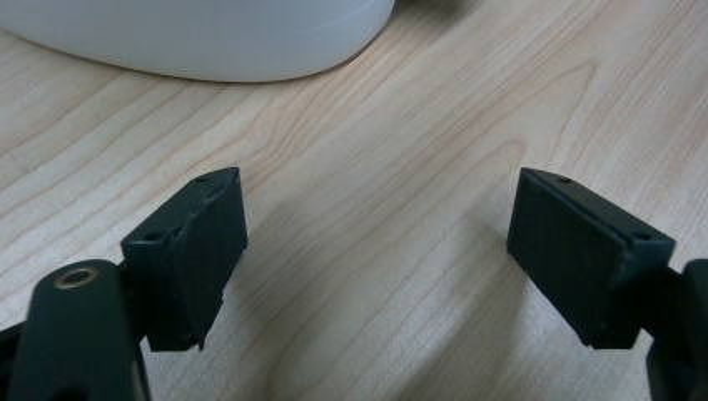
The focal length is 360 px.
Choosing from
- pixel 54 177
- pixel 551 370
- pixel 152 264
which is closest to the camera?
pixel 152 264

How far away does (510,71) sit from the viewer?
0.431 feet

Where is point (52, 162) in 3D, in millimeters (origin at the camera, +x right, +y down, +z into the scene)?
(-94, -12, 112)

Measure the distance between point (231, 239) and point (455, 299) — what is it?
60mm

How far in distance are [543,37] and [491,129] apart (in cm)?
5.1

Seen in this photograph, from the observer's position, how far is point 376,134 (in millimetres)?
119

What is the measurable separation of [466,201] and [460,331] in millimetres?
38

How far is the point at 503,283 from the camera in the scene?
9.9 cm

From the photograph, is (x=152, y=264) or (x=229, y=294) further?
(x=229, y=294)

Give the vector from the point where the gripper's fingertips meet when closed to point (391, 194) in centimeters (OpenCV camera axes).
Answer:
(0.1, -0.4, -0.2)

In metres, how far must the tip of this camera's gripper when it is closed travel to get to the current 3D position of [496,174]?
0.036

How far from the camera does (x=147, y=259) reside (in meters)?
0.061

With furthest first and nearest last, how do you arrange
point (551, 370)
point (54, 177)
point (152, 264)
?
point (54, 177), point (551, 370), point (152, 264)

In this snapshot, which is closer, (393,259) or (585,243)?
(585,243)

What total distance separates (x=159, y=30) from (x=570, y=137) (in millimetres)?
135

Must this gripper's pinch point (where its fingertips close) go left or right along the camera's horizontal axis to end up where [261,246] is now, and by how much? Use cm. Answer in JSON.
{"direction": "left", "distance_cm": 3.6}

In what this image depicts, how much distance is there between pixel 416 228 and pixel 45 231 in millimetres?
107

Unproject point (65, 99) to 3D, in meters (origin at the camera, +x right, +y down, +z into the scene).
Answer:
(-0.098, -0.035, 0.122)

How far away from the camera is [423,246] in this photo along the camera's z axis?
103 millimetres

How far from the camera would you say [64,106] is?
121mm

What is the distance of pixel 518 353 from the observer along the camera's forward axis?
9.2 centimetres

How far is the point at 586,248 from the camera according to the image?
0.218ft

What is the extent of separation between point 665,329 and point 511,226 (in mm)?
41

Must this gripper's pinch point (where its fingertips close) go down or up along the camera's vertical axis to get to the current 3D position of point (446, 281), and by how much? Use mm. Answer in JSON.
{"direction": "down", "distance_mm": 20}

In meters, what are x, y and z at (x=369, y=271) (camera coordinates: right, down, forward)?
(0.004, 0.019, 0.100)

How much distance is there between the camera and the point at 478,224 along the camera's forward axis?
0.106 m

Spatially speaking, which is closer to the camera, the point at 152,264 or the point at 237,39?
the point at 152,264
